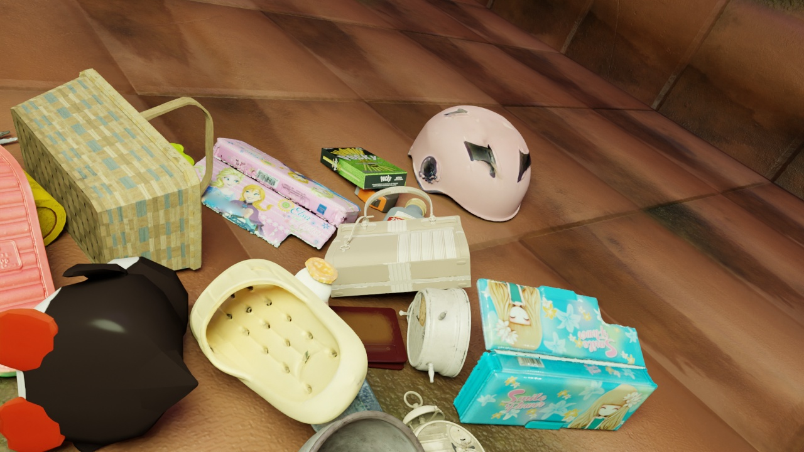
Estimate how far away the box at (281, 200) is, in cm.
82.9
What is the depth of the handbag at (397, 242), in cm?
78.1
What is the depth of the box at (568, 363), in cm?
66.2
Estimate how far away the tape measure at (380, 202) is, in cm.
94.8
